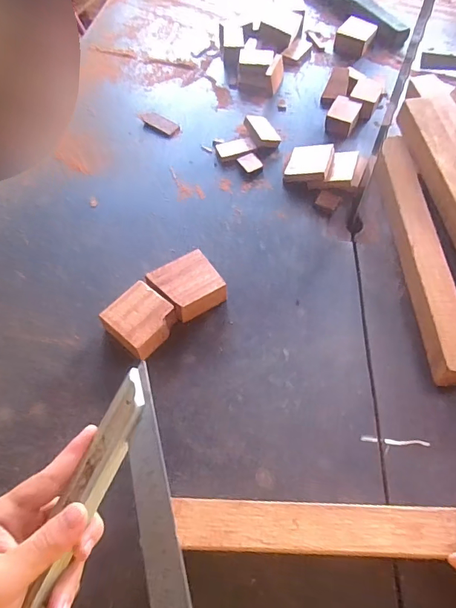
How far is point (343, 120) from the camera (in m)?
0.584
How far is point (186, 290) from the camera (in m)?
0.436
